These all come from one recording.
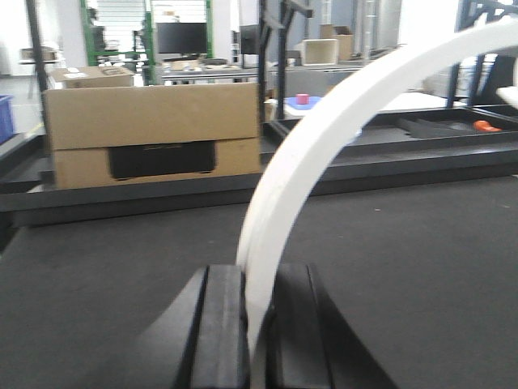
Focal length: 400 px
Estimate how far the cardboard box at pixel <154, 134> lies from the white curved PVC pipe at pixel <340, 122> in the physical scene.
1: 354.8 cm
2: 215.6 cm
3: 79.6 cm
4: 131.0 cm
3: 79.6 cm
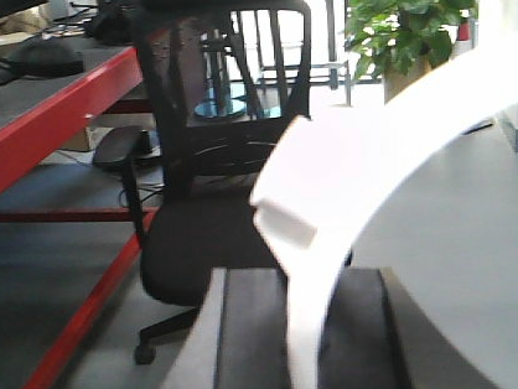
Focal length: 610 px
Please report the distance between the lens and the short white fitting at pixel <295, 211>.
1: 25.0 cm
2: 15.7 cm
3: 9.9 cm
3: 9.9 cm
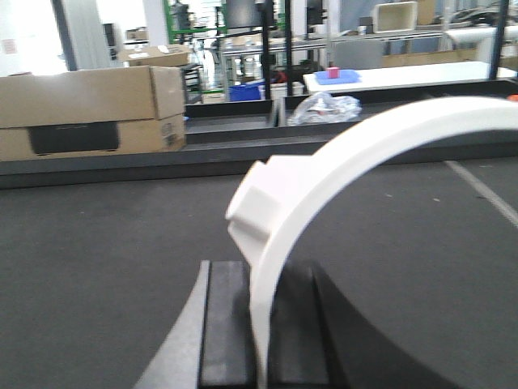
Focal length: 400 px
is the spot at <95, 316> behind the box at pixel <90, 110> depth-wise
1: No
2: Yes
1: No
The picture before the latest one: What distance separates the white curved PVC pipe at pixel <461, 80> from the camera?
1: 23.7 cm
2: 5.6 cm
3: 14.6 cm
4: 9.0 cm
4: 9.0 cm
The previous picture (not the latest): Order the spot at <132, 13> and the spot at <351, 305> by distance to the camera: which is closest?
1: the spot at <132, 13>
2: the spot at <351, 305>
2: the spot at <351, 305>
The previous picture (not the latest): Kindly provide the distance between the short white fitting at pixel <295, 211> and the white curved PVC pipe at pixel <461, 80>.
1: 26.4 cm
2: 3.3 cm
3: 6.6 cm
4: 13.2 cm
2: 3.3 cm
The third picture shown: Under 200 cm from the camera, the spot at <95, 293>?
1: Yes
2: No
1: Yes
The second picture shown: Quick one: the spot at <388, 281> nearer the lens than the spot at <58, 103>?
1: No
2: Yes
2: Yes
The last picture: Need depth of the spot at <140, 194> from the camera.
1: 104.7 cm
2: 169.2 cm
1: 104.7 cm
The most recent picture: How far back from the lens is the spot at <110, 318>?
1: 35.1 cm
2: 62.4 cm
2: 62.4 cm
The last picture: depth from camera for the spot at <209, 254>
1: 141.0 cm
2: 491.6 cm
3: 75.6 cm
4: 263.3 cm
3: 75.6 cm
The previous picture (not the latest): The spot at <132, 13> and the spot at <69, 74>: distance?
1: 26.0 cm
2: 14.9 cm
1: 26.0 cm
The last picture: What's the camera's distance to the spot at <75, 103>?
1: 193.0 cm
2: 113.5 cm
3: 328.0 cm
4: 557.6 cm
2: 113.5 cm
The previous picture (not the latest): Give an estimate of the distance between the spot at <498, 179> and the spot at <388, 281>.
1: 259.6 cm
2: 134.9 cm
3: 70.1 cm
1: 259.6 cm
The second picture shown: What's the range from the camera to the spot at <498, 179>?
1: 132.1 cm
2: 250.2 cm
2: 250.2 cm
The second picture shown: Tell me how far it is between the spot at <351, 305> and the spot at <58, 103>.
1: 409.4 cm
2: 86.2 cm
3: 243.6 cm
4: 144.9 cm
4: 144.9 cm
